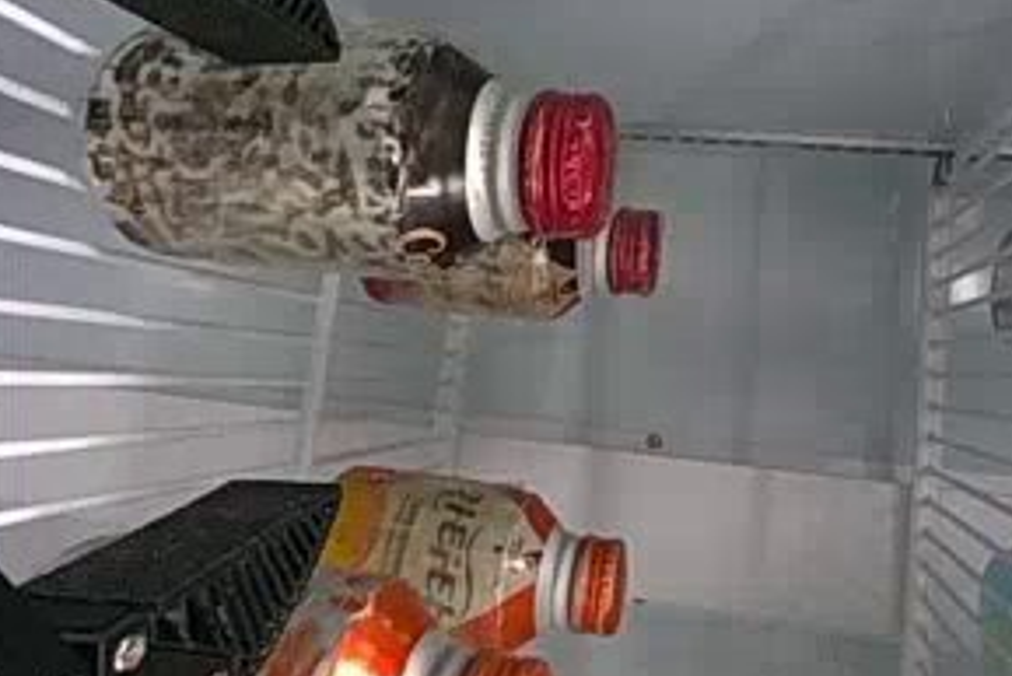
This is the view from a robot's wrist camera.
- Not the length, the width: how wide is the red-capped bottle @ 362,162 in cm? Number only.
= 5.9
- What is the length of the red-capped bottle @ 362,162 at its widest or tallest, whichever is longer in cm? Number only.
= 13.0
